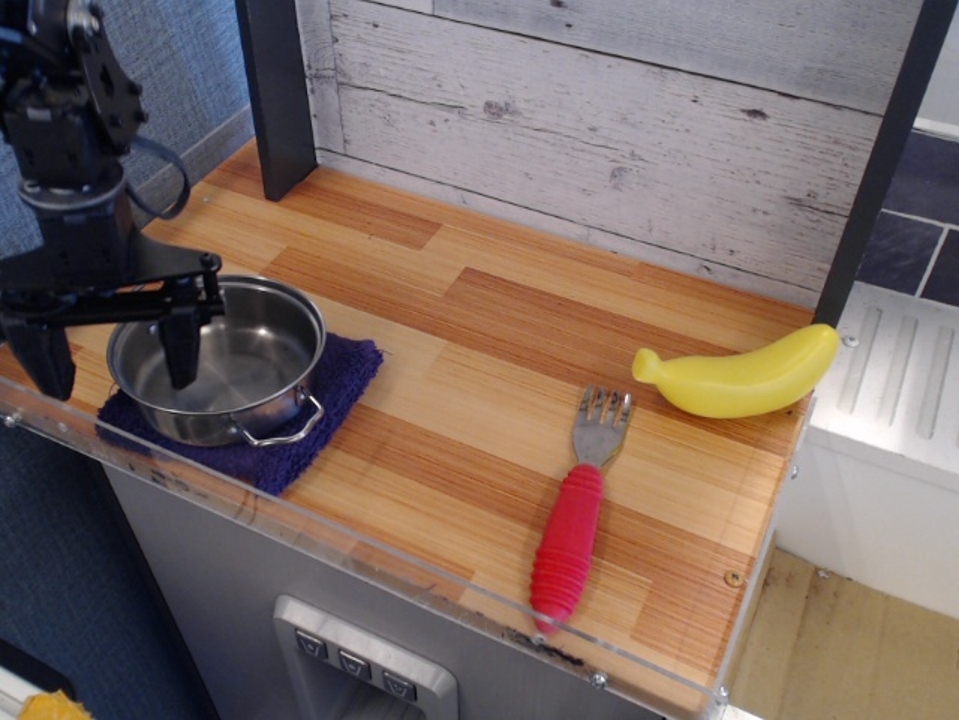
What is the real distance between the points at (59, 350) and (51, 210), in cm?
9.3
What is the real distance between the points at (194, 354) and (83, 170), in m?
0.102
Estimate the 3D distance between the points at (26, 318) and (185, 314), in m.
0.064
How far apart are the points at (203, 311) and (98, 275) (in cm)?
4.7
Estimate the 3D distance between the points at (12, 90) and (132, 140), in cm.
4.4
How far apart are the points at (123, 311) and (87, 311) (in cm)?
1.5
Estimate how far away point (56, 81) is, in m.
0.342
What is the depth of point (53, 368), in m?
0.401
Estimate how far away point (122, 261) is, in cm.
37.6
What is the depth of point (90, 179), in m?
0.345
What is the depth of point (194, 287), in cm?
39.9
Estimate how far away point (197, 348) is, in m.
0.412
